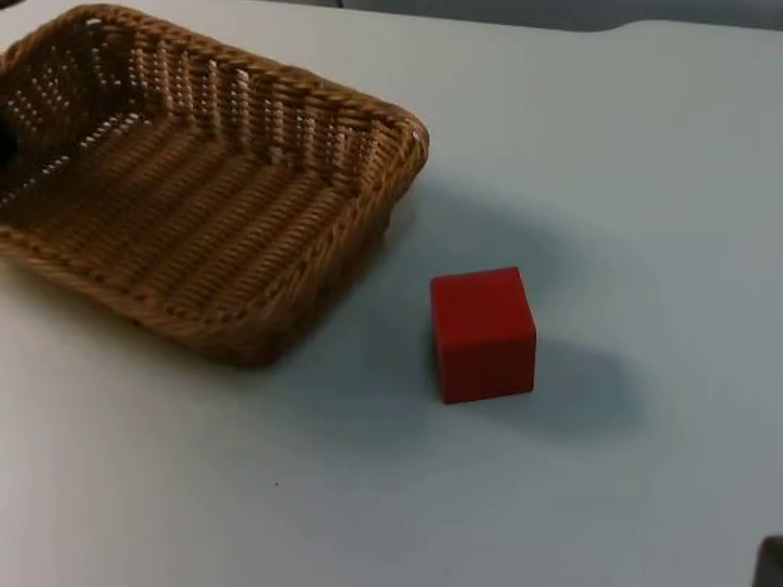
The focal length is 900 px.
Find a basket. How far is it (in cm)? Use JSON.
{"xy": [192, 179], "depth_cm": 61.7}
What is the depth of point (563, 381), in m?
0.502
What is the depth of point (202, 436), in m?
0.481
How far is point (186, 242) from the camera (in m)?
0.574
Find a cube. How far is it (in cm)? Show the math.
Position in the image: (483, 335)
Opposite edges: (477, 272), (492, 396)
Span in pixels = sqrt((492 - 477)^2 + (396 - 272)^2) = 125 px
Real span ≈ 6.7 cm
Distance from the camera = focal length * real span / span in pixels = 900 * 6.7 / 125 = 48.2 cm
